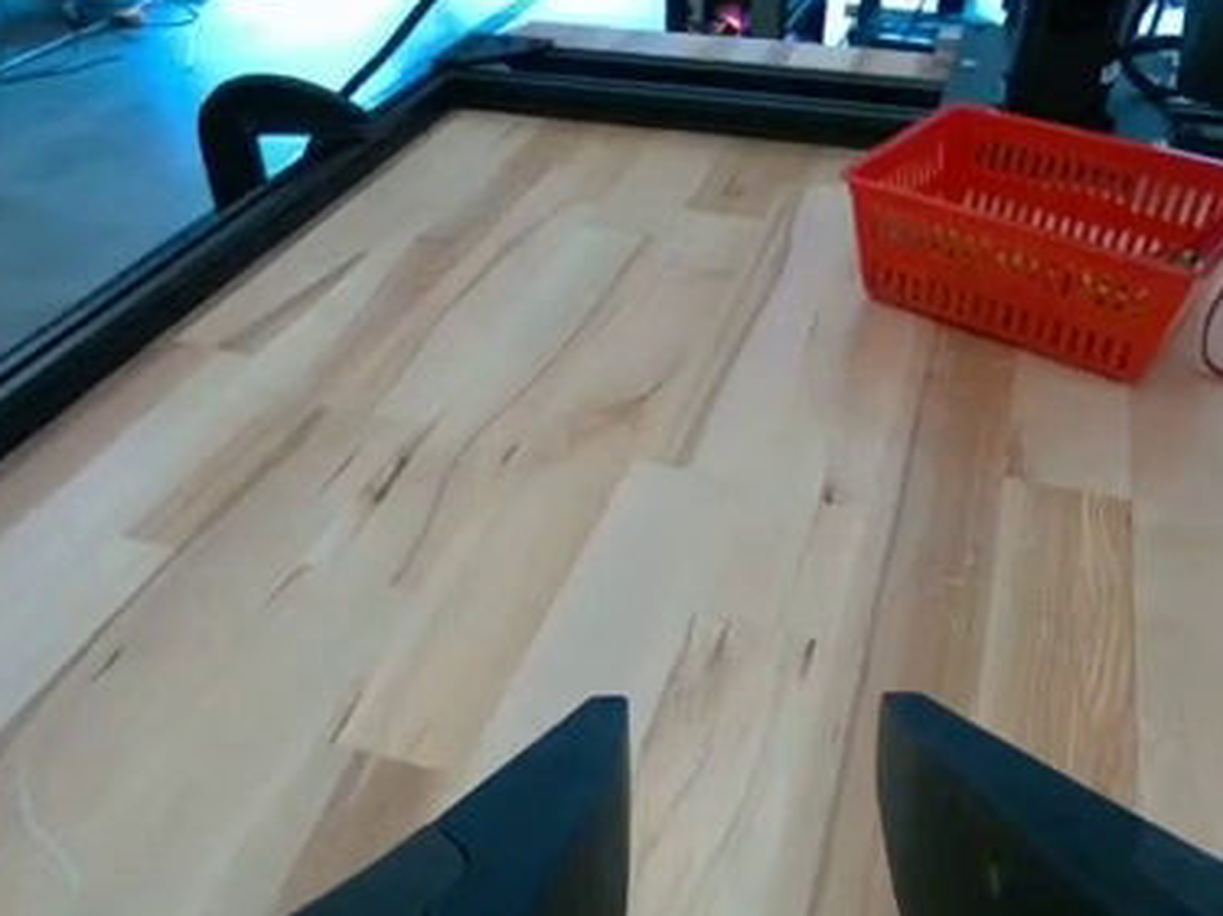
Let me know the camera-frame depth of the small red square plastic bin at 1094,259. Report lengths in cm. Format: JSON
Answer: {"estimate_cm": 39.2}
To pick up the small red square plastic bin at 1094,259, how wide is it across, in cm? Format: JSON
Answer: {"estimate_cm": 14.3}
